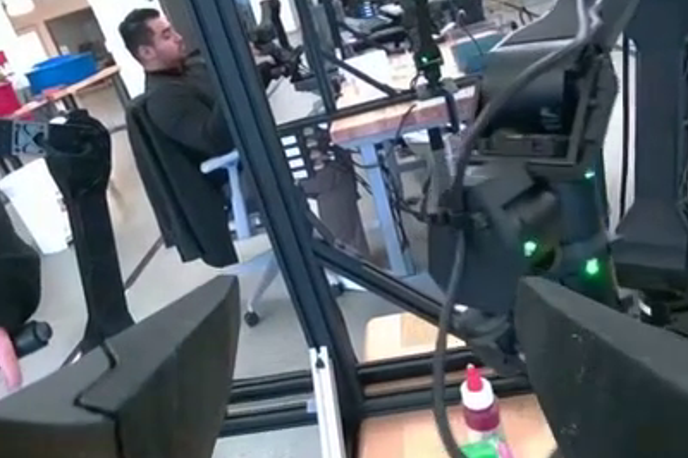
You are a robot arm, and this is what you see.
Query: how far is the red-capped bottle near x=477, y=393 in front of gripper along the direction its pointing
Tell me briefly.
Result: Approx. 31.6 cm.
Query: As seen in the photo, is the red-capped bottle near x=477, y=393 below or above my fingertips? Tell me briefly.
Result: In the photo, the red-capped bottle near x=477, y=393 is below the fingertips.
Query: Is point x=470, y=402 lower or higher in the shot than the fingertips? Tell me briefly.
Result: Point x=470, y=402 is lower in the shot.
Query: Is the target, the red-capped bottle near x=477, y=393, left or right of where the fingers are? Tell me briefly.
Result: Right!
